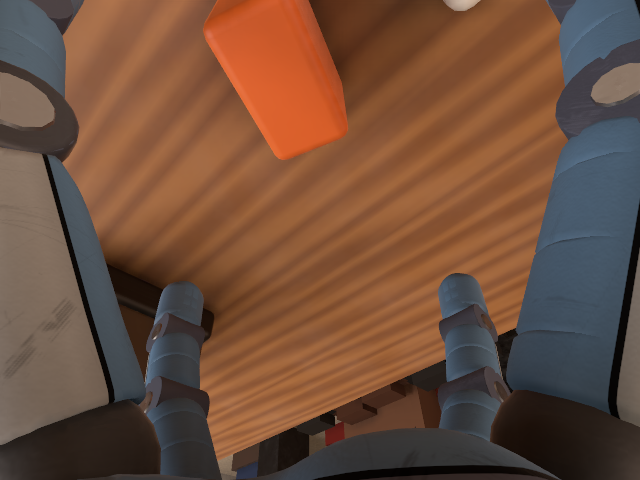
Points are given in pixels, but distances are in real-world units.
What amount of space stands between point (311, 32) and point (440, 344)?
252 mm

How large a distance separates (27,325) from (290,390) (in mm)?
335

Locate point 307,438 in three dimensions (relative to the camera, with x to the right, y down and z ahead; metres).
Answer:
(-0.071, 1.129, 2.299)

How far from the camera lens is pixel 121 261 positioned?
9.25 inches

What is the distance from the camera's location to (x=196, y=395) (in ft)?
0.435

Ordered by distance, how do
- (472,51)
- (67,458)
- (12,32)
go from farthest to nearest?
(472,51) → (12,32) → (67,458)

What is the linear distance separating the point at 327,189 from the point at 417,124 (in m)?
0.052

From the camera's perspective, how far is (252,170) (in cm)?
19.2

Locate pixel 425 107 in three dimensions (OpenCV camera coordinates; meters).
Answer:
(0.045, -0.056, 0.172)

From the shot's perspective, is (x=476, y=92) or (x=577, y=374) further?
(x=476, y=92)

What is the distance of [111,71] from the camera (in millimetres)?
158

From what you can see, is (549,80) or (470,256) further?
(470,256)

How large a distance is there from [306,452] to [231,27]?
2.464 meters

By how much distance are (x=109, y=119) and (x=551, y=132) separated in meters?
0.194

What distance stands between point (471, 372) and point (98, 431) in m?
0.118

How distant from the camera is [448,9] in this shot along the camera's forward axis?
0.146 m

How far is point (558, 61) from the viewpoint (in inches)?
6.28

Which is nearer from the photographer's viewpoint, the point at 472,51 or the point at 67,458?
the point at 67,458

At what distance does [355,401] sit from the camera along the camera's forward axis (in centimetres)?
183.1

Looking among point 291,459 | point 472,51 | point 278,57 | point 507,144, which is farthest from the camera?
point 291,459

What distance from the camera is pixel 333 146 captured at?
0.604ft

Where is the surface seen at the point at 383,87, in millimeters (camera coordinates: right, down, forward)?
(26, -62, 165)

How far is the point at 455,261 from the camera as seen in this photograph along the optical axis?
0.241m
